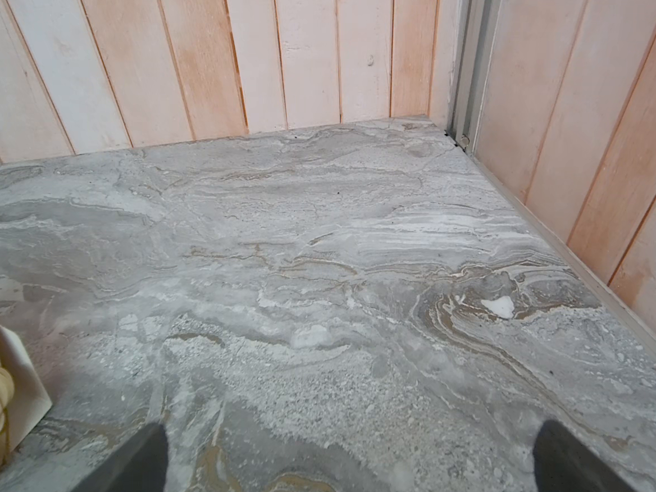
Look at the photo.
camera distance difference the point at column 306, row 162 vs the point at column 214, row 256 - 10.7 centimetres
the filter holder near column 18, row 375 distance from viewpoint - 20.4 centimetres
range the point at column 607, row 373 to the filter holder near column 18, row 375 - 31.9 centimetres
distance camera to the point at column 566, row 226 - 36.1 centimetres
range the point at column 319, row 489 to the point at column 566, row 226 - 32.5 centimetres
